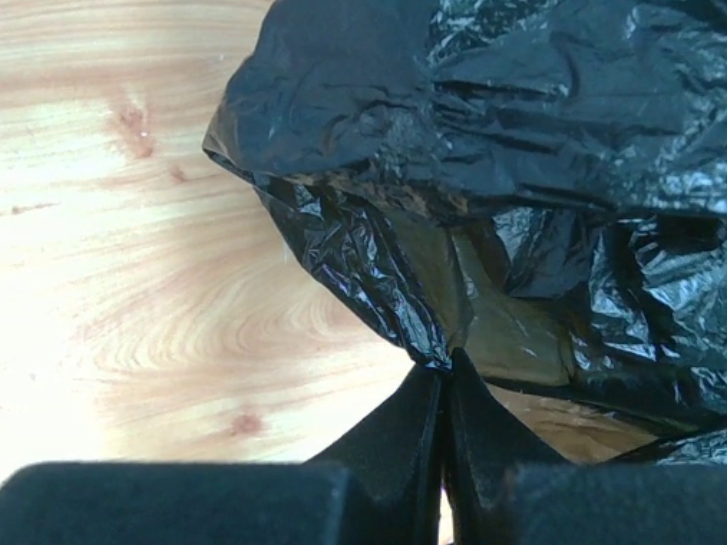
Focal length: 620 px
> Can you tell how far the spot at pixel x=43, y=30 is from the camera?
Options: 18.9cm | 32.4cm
32.4cm
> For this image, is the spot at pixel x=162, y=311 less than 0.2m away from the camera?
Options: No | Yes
No
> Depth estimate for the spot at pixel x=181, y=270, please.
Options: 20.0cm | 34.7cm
34.7cm
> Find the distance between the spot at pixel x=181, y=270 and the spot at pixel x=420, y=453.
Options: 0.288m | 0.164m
0.288m
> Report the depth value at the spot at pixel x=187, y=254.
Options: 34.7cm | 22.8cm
34.7cm
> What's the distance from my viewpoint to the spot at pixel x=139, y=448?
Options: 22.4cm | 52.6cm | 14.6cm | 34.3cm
34.3cm
